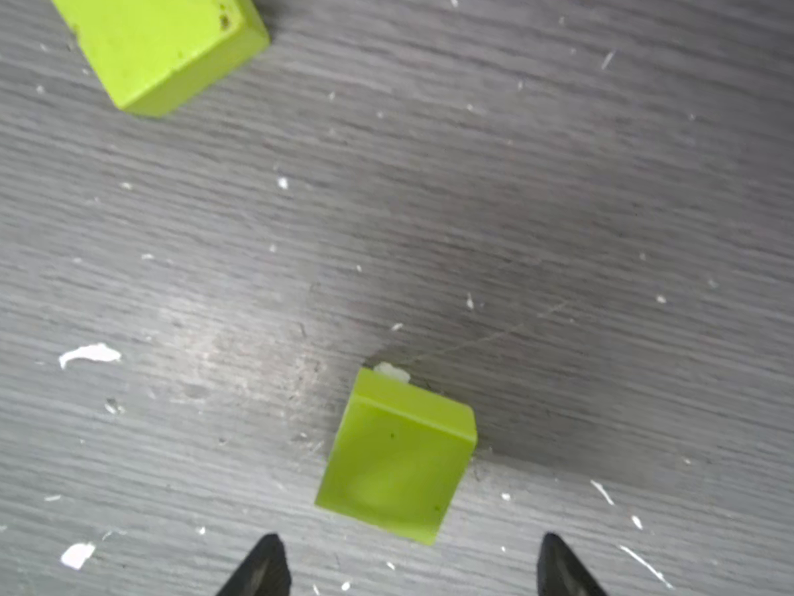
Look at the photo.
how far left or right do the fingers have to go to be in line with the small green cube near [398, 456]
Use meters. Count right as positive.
-0.006
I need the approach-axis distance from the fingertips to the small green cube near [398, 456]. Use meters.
0.006
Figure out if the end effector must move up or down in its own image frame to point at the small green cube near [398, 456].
up
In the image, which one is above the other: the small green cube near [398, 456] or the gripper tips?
the small green cube near [398, 456]
